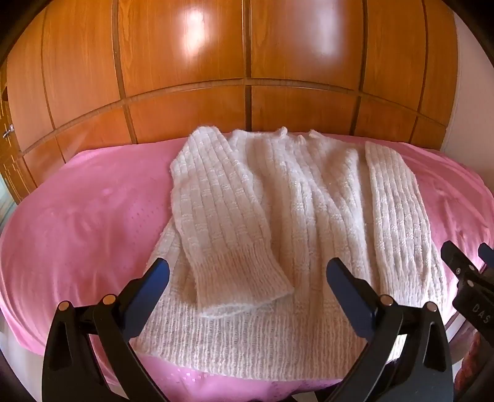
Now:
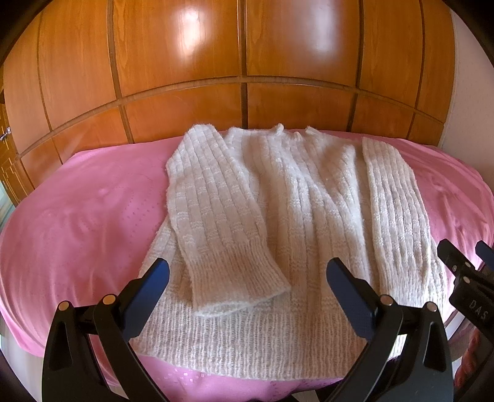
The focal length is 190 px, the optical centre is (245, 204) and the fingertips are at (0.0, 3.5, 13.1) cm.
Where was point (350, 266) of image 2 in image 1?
[352, 269]
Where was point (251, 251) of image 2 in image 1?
[255, 253]
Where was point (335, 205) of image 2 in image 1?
[338, 209]
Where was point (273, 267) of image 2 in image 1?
[276, 270]
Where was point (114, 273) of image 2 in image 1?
[117, 273]
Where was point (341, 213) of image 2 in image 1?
[343, 217]
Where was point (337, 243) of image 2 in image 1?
[339, 247]
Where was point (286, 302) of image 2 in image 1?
[288, 304]
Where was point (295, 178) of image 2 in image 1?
[299, 182]
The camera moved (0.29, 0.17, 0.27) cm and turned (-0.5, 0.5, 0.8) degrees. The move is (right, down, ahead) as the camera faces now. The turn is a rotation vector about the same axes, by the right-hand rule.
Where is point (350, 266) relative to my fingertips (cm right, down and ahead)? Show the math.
Match in image 1: (352, 269)
Lens distortion: too large to triangulate
Depth ≈ 14.5 cm
Right of the camera ≈ 9.4 cm
Down from the camera ≈ 5.5 cm
Offset = (right, down, depth) − fingertips = (9.4, 5.5, 14.5) − (0.0, 3.5, 13.1) = (9.4, 2.0, 1.4) cm
Between the fingers? no
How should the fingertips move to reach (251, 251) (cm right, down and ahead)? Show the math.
Match in image 1: (255, 253)
Lens distortion: small
Without the rotation = (255, 253) rotated by (0.5, -0.5, -0.8) degrees = (254, 251)
Disparity in x = 254 − 251 = 3 px, too small to triangulate
Depth ≈ 17.1 cm
Right of the camera = (x − centre x) × depth ÷ focal length = (251 − 245) × 17.1 ÷ 190 = 0.5 cm
Down from the camera = (y − centre y) × depth ÷ focal length = (251 − 204) × 17.1 ÷ 190 = 4.2 cm
Offset = (right, down, depth) − fingertips = (0.5, 4.2, 17.1) − (0.0, 3.5, 13.1) = (0.5, 0.7, 4.0) cm
Between the fingers? no
